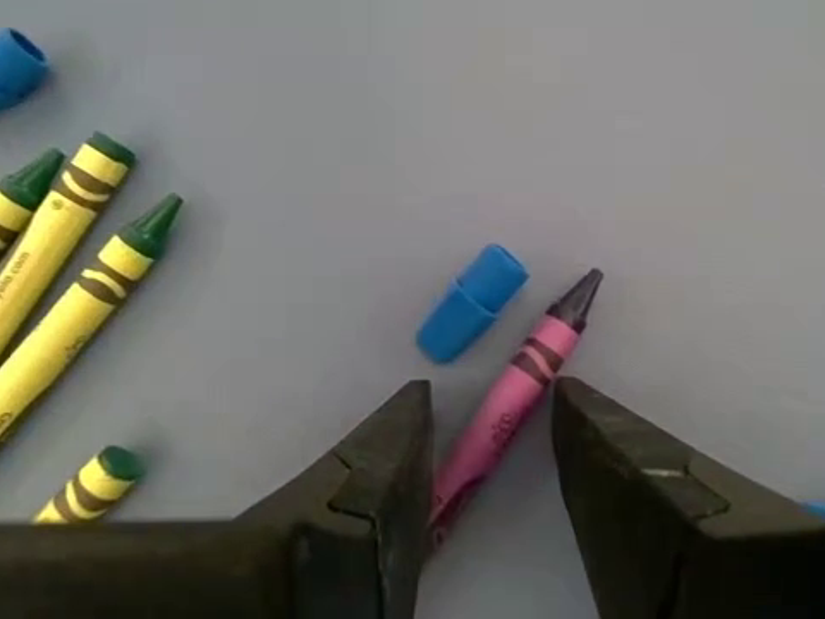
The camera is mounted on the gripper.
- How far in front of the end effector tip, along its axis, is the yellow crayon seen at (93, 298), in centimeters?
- about 0.6 cm
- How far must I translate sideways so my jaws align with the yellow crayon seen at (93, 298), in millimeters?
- left 79 mm
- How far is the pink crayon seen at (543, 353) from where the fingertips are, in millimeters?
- about 13 mm
